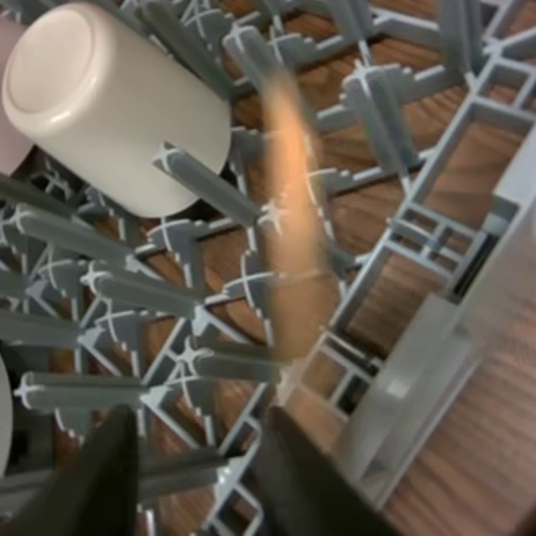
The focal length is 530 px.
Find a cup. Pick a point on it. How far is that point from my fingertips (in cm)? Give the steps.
Where the fingertips would meet: pixel (195, 434), depth ≈ 9.5 cm
Cup: pixel (100, 97), depth ≈ 19.2 cm
Ahead = object depth − fingertip depth = 19.2 − 9.5 = 9.7 cm
Right of the fingertips ≈ -3.4 cm
Down from the fingertips ≈ -8.6 cm
Total distance = √(ahead² + right² + down²) = √(9.7² + (-3.4)² + (-8.6)²) = 13.4 cm
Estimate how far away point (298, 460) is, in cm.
7.2
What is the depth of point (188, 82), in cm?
23.0
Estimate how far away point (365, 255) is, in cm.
22.9
